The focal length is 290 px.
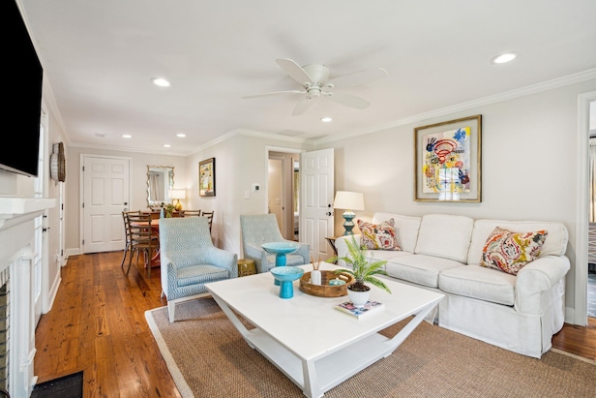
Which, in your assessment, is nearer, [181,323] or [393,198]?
[181,323]

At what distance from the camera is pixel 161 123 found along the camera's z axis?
13.7 ft

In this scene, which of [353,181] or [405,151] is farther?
[353,181]

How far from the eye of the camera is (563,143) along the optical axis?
2.73 m

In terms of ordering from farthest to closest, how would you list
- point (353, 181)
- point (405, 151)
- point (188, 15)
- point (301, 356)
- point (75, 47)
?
point (353, 181) → point (405, 151) → point (75, 47) → point (188, 15) → point (301, 356)

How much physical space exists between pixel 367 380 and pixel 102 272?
4283mm

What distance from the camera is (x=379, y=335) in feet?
7.37

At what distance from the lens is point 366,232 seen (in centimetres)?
371

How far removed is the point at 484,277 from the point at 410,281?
0.67 metres

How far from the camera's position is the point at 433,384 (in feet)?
6.01

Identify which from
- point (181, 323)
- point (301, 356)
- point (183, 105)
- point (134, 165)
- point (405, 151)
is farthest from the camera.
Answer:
point (134, 165)

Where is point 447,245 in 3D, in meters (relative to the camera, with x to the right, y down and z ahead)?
(1.65, 0.51, 3.22)

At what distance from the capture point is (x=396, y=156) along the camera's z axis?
413 centimetres

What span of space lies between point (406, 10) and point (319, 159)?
3.30 m

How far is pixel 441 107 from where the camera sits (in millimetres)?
3475

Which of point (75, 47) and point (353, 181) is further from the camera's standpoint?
point (353, 181)

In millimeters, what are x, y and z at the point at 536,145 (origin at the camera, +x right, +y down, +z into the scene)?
(2366, -527, 2897)

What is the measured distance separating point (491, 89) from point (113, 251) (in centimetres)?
701

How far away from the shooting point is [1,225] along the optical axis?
0.95 m

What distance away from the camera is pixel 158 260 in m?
4.95

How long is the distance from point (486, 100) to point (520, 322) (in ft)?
7.46

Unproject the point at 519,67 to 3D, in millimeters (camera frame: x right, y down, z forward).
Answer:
(1863, -1108, 2458)

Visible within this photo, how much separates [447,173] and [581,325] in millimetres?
1866
